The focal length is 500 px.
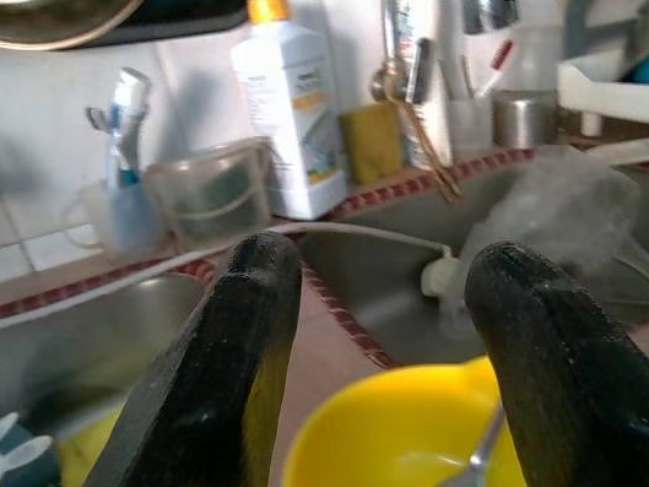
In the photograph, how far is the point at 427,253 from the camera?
1.993 feet

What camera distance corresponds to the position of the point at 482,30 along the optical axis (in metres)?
0.427

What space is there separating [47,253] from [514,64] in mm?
597

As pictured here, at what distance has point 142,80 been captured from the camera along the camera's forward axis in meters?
0.445

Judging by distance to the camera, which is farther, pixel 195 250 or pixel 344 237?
pixel 344 237

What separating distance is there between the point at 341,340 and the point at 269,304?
267 mm

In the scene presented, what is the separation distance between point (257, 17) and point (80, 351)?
36.9 centimetres

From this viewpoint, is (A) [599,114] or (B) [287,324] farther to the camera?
(A) [599,114]

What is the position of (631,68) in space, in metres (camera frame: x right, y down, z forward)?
(0.380, -0.217, 0.582)

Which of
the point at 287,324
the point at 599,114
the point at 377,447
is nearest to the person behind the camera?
the point at 287,324

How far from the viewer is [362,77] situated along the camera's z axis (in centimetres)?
60.3

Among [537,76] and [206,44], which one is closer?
[206,44]

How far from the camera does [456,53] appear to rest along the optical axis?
2.098ft

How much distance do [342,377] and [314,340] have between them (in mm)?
46

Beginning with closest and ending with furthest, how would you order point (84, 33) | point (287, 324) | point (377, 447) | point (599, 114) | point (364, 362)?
point (287, 324)
point (377, 447)
point (364, 362)
point (84, 33)
point (599, 114)

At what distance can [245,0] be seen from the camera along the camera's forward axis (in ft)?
1.611

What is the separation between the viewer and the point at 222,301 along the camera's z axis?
0.073m

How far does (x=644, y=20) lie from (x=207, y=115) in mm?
538

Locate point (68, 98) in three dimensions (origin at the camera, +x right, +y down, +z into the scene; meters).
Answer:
(-0.255, -0.145, 0.499)

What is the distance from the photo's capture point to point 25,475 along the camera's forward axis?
0.434 metres

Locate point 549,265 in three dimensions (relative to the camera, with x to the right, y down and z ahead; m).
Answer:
(0.039, 0.004, 0.084)

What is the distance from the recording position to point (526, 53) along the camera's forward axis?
61.3 centimetres

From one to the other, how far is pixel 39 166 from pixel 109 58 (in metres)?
0.130
